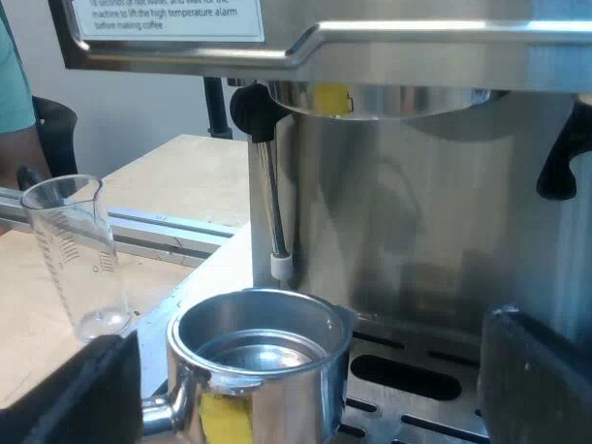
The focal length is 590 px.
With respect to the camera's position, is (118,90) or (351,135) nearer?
(351,135)

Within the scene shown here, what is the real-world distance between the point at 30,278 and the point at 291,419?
0.420 metres

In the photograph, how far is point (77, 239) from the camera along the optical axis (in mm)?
394

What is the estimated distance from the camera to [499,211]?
0.928 feet

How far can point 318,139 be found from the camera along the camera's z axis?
310 mm

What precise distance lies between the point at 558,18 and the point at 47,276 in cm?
48.5

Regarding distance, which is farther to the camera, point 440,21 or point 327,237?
point 327,237

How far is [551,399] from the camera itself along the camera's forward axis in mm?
84

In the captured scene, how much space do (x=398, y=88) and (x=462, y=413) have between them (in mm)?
166

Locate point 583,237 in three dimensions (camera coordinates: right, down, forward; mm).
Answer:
(131, 7, 271)

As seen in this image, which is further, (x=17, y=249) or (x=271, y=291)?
(x=17, y=249)

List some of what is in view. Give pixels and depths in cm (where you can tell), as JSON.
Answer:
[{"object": "holder", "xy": [263, 374], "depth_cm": 16.9}, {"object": "measuring glass", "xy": [78, 258]}]

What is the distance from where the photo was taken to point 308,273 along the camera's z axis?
0.351 metres

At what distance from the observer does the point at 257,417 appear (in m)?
0.172

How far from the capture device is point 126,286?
502 mm

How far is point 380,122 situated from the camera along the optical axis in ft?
0.952

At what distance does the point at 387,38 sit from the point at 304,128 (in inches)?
6.10

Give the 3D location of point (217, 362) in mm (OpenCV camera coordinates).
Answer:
(-27, 48, 204)
